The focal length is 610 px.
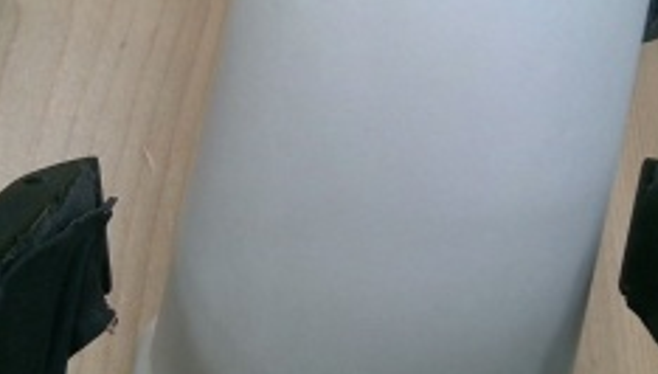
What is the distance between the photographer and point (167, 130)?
0.18 meters

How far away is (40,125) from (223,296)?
121 mm

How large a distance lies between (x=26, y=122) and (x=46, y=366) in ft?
0.39

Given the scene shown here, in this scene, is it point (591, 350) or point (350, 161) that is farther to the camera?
point (591, 350)

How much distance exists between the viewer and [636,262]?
3.71 inches

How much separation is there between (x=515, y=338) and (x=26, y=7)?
0.581 ft

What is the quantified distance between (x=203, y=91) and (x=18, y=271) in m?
0.13

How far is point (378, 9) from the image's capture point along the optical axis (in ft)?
0.23

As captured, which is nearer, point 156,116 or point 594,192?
point 594,192

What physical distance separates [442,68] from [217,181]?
0.03 meters

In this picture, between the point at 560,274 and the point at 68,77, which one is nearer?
the point at 560,274

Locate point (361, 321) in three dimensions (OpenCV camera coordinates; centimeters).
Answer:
(0.4, 1.6, 7.4)

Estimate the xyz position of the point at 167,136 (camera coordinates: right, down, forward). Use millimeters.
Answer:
(-49, -15, 183)

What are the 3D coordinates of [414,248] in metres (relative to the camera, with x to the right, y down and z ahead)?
(0.010, 0.007, 0.073)

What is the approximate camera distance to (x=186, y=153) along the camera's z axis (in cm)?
18.3

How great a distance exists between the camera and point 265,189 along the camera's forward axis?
2.99 inches

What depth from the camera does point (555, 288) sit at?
0.256 feet

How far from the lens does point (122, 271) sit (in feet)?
0.54

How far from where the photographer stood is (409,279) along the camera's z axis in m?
0.07

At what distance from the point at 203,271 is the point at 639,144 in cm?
19.8

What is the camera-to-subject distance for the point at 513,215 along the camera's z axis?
0.07 meters
